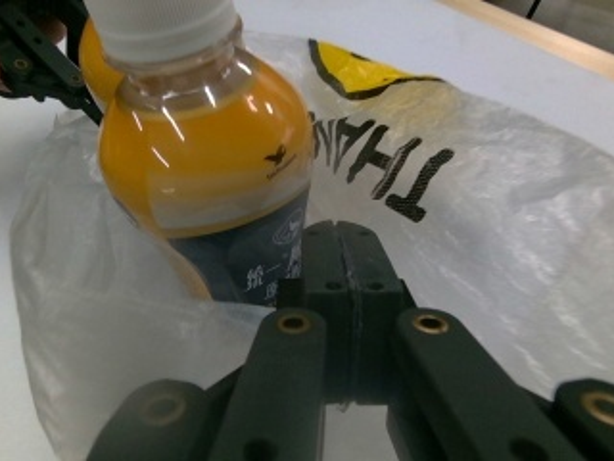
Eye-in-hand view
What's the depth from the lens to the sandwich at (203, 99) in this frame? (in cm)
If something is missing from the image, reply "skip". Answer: skip
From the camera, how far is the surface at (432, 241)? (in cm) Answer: 23.3cm
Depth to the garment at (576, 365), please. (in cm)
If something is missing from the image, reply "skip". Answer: skip
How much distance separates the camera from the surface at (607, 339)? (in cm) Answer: 19.3cm
